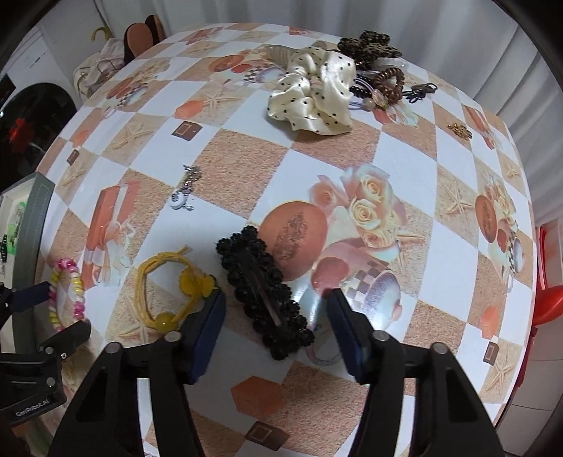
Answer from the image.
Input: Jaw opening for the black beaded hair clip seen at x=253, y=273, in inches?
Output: roughly 1.0 in
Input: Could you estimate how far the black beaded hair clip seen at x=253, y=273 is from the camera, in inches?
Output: roughly 4.8 in
